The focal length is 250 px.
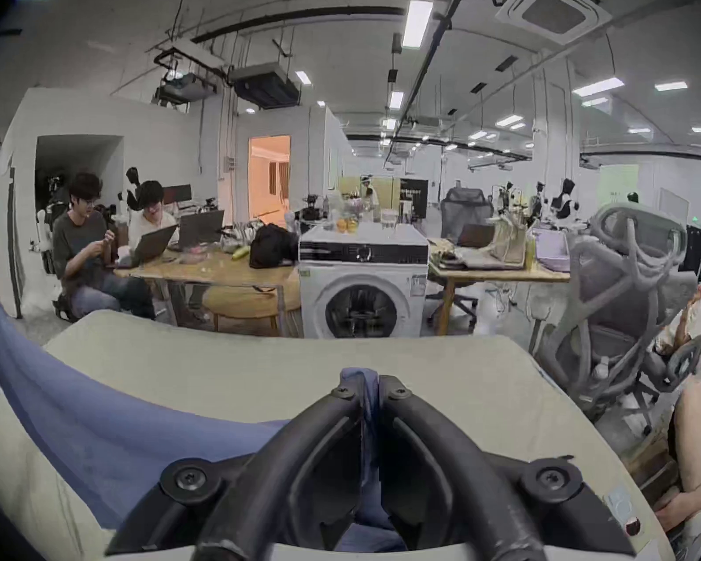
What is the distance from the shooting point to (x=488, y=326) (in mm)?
1928

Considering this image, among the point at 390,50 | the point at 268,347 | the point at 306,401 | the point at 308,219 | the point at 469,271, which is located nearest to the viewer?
the point at 306,401

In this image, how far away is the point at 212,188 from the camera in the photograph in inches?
199.16

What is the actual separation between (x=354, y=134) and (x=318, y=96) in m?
1.69

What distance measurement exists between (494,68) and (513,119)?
1.68m

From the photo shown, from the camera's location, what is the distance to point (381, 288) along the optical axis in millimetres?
1129

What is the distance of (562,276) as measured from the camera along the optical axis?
995 mm

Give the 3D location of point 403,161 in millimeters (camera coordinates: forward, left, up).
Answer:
(7147, -1626, 3727)

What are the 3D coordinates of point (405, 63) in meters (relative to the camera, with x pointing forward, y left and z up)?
(5.017, -1.382, 5.914)

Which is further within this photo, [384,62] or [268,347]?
[384,62]

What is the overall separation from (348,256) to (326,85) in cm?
744.8

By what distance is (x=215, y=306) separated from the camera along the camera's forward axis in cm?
134.6

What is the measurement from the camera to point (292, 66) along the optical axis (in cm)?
505.4

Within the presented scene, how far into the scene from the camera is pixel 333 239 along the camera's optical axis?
3.579 feet

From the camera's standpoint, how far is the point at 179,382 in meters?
0.59

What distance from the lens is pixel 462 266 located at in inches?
41.47

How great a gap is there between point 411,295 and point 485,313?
4.712ft

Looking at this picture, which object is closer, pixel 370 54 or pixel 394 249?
pixel 394 249

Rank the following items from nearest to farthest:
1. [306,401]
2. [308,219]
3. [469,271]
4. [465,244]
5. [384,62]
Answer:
[306,401]
[469,271]
[465,244]
[308,219]
[384,62]

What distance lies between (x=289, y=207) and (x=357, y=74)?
4424 millimetres

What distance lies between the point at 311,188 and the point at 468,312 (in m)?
4.83

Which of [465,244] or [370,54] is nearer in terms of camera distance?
[465,244]

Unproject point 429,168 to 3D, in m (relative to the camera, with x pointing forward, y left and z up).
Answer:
(7.114, -2.448, 3.529)
